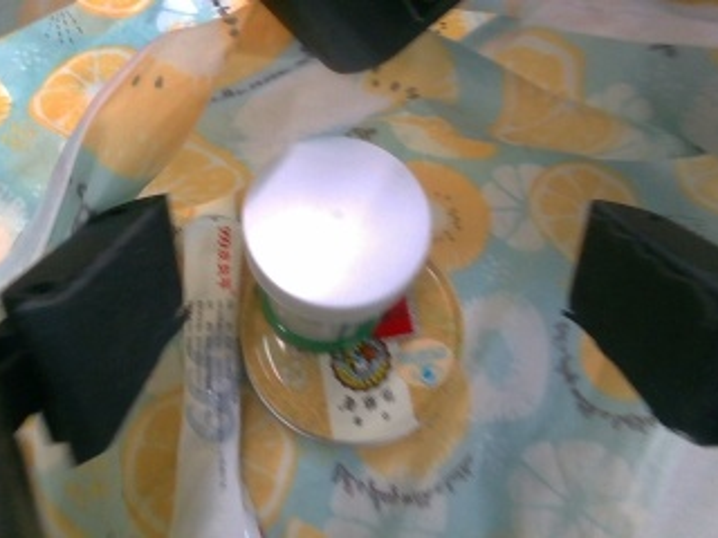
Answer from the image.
Range to pixel (530, 314)? around 183 mm
Which is the far one, the white lid at (337, 229) or the white sachet at (209, 337)? the white sachet
how about pixel (30, 68), is it farther than 370 mm from the camera
(Y/N) N
Find the depth of pixel (624, 478). around 167 mm
does pixel (705, 516) exceed 100 mm in distance from the camera
(Y/N) Y
